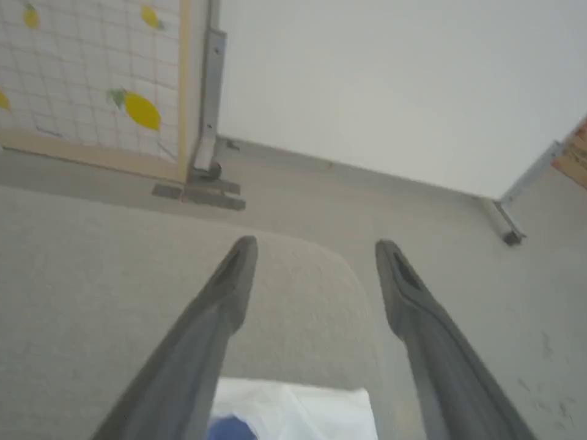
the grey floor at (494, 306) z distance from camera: 877 millimetres
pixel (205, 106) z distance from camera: 887 millimetres
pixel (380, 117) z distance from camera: 936 millimetres
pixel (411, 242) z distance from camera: 977 millimetres
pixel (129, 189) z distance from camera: 829 millimetres
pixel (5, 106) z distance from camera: 723 millimetres
